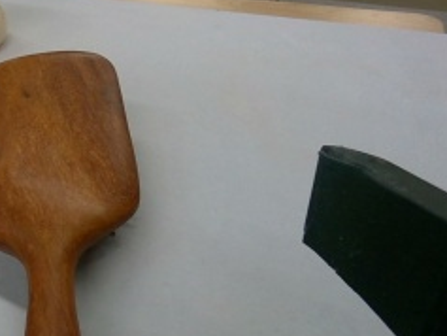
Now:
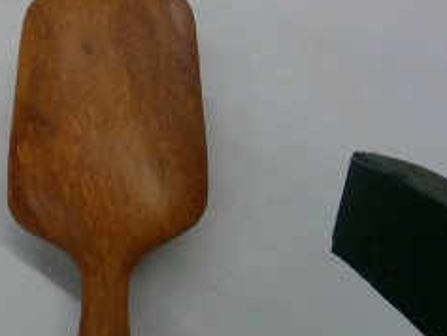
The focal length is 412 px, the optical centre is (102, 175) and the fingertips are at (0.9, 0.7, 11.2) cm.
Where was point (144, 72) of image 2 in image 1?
[74, 104]
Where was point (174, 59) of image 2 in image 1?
[99, 94]
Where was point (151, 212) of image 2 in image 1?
[87, 203]
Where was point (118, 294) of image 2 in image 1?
[62, 278]
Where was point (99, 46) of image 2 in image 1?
[35, 91]
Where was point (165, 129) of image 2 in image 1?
[94, 141]
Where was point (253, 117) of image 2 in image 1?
[183, 150]
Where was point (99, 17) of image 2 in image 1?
[35, 73]
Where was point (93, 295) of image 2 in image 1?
[37, 280]
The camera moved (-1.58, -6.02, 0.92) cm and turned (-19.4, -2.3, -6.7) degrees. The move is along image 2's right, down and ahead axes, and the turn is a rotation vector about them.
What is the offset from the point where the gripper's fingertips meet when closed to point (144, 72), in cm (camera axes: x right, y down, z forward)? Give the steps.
Same point in image 1: (74, 104)
Lens distortion: small
Corrected for the turn = (74, 104) rotated by (19.4, 2.3, 6.7) degrees = (107, -57)
Shift in y = -57 - 72 = -129 px
Pixels from centre = -57 - 175 = -232 px
Depth = (focal length × move down - pixels from centre × move ahead) / shift = (412 × (-6.02) - (-232) × 0.92) / (-129) = (-2480.24 - (-213.44)) / (-129) = -2266.8 / (-129) = 17.6 cm
Right of the camera = (x - centre x) × depth / focal length = (144 - 102) × 17.6 / 412 = 1.8 cm
Down from the camera = (y - centre y) × depth / focal length = (72 - 175) × 17.6 / 412 = -4.4 cm
Offset = (right, down, depth) - fingertips = (1.8, -4.4, 17.6) - (0.9, 0.7, 11.2) = (0.9, -5.1, 6.4) cm
Would the fingertips close on that exact spot? no
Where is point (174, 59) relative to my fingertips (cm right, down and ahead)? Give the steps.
Same point in image 1: (99, 94)
Lens distortion: small
Corrected for the turn = (99, 94) rotated by (19.4, 2.3, 6.7) degrees = (136, -66)
Shift in y = -66 - 59 = -125 px
Pixels from centre = -66 - 175 = -241 px
Depth = (focal length × move down - pixels from centre × move ahead) / shift = (412 × (-6.02) - (-241) × 0.92) / (-125) = (-2480.24 - (-221.72)) / (-125) = -2258.52 / (-125) = 18.1 cm
Right of the camera = (x - centre x) × depth / focal length = (174 - 102) × 18.1 / 412 = 3.2 cm
Down from the camera = (y - centre y) × depth / focal length = (59 - 175) × 18.1 / 412 = -5.1 cm
Offset = (right, down, depth) - fingertips = (3.2, -5.1, 18.1) - (0.9, 0.7, 11.2) = (2.3, -5.8, 6.9) cm
Would the fingertips close on that exact spot? no
